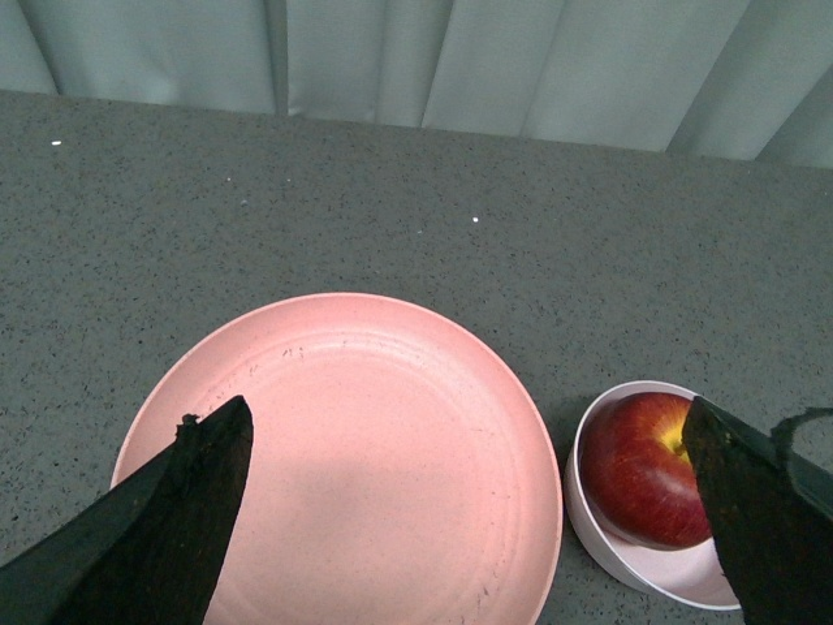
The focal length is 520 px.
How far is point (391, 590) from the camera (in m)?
0.254
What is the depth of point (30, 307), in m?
0.324
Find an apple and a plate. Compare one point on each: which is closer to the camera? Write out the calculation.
Apple: at (634, 465), depth ≈ 25.1 cm
Plate: at (404, 494), depth ≈ 28.4 cm
Compare the depths: 25.1 < 28.4
Closer to the camera: apple
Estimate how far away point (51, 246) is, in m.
0.355
